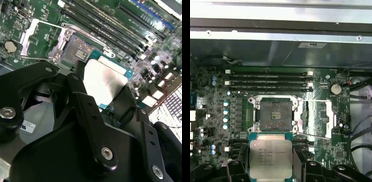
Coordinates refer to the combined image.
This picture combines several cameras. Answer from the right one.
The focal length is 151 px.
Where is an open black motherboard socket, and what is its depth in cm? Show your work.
Location: (273, 113)
Edge pixels: (260, 116), (291, 116)
Size in the image = 291 - 260 = 31 px
Physical size ~ 5.8 cm
Depth = focal length * physical size / size in the image = 151 * 5.8 / 31 = 28.3 cm
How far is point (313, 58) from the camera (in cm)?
23.3
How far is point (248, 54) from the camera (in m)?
0.212
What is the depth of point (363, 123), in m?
0.301
